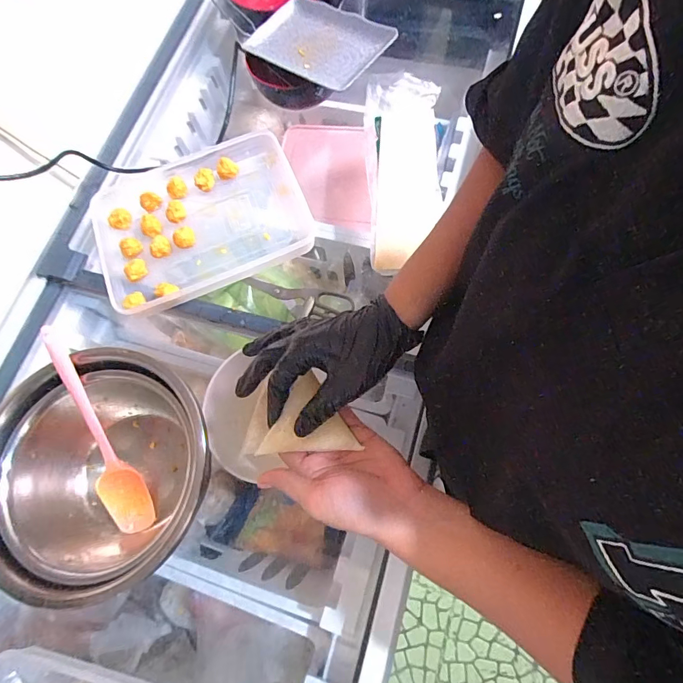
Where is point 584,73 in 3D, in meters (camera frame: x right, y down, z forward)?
(0.104, -0.114, 0.179)

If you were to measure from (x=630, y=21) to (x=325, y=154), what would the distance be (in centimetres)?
70.0

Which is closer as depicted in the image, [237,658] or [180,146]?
[237,658]

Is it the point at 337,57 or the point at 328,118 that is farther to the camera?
the point at 328,118

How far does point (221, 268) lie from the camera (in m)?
0.595

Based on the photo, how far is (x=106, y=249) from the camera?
60.5 cm

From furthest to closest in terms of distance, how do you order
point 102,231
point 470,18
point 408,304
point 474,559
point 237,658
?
point 470,18 → point 102,231 → point 237,658 → point 408,304 → point 474,559

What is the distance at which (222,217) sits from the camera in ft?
2.022

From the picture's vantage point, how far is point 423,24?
730mm

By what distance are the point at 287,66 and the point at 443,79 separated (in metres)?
0.357

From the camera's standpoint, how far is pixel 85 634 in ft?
1.769

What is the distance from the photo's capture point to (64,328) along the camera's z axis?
0.629m

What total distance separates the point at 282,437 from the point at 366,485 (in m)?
0.084

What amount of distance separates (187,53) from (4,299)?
1.826ft

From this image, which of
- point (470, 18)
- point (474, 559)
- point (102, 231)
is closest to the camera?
point (474, 559)

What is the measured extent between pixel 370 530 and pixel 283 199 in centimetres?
49.1

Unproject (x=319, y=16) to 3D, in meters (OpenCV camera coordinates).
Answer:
(-0.032, -0.477, 0.616)

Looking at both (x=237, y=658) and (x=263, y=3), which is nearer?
(x=237, y=658)

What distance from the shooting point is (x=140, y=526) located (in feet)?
1.653

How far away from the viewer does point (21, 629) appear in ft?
1.687

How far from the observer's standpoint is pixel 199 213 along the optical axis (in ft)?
2.013

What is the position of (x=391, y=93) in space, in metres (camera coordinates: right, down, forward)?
(0.077, -0.380, 0.642)

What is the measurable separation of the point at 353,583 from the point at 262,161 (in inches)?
23.49
